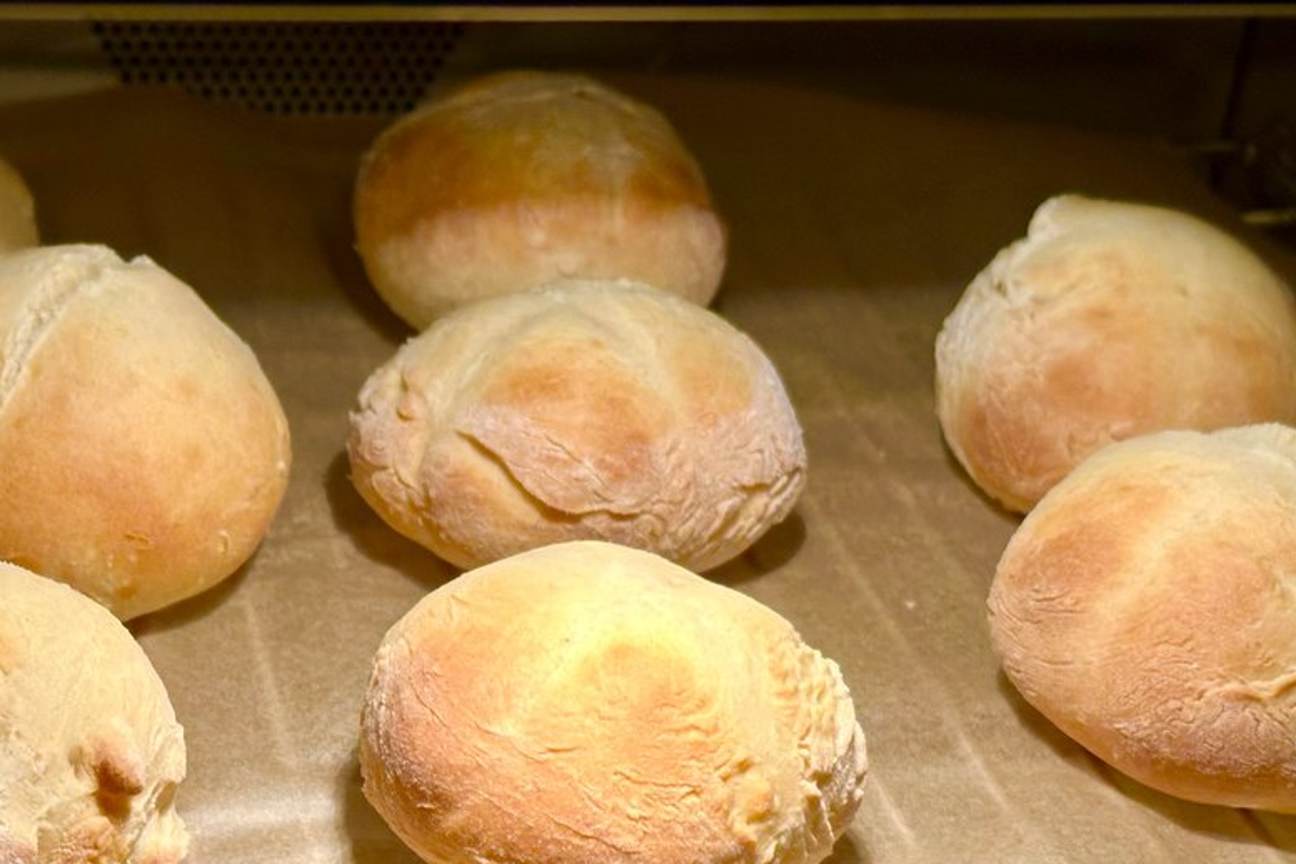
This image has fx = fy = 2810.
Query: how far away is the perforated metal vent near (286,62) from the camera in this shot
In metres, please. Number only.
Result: 0.700
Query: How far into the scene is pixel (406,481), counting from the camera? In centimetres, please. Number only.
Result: 58.6
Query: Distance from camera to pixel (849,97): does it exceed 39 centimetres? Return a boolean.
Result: true
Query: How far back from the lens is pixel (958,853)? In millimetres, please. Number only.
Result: 540
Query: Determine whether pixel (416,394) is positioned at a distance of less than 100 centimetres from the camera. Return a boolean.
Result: true
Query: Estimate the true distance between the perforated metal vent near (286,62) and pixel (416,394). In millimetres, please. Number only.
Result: 149
